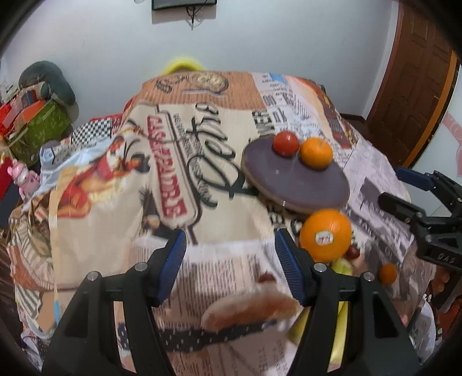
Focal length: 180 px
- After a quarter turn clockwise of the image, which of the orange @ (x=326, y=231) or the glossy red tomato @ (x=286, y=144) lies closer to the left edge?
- The orange.
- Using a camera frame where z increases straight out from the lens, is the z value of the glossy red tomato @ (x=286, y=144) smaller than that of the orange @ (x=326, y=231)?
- No.
